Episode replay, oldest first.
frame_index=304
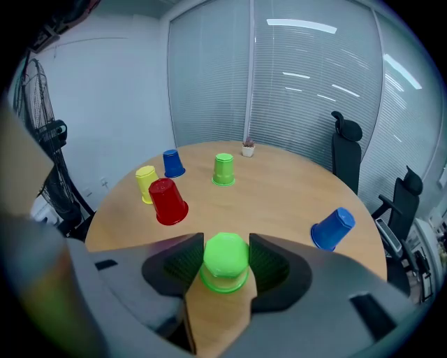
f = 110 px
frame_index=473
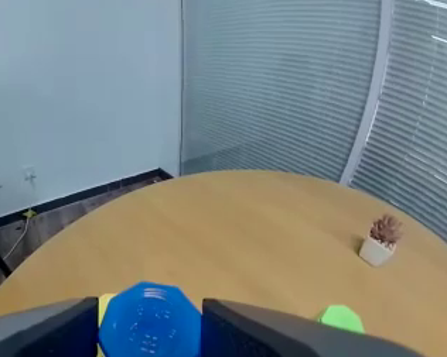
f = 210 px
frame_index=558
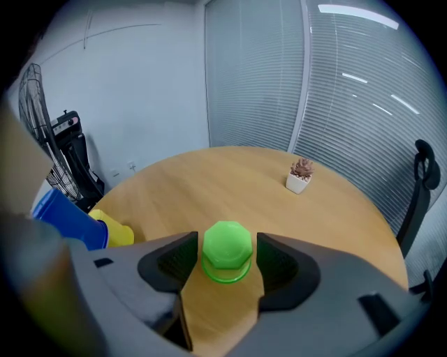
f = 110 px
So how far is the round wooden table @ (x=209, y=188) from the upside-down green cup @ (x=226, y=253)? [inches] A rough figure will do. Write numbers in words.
eight inches
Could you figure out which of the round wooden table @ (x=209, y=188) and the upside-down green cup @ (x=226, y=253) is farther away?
the round wooden table
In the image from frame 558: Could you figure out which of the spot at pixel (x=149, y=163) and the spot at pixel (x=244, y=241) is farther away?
the spot at pixel (x=149, y=163)
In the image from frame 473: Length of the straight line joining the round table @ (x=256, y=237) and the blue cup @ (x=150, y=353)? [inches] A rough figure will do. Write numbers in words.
twelve inches
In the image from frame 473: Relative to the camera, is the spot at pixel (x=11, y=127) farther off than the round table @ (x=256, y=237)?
yep
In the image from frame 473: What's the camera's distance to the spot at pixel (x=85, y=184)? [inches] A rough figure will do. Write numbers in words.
fifty-six inches
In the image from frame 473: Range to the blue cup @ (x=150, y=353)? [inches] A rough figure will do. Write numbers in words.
three inches
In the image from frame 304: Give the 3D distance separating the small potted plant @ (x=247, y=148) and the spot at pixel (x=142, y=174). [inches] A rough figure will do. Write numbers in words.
seventeen inches
